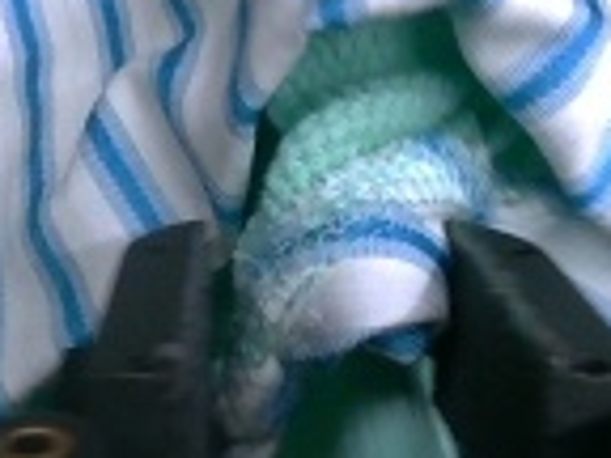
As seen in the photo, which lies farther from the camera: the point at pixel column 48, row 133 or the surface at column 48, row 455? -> point at pixel column 48, row 133
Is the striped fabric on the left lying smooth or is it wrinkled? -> It is wrinkled, with loose folds running through it.
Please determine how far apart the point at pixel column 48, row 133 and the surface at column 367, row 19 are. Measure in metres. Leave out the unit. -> 0.046
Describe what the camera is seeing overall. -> This is a blurry close-up of fabric, with two dark gripper fingers reaching in from the lower left and right. Between them is a bunched, knitted-looking material in green, white and blue. White fabric with blue stripes lies behind and around it.
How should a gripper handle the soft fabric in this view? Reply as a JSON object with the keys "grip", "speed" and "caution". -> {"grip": "gentle but firm pinch on a fold", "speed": "slow", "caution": "avoid snagging the knit or catching neighbouring fabric"}
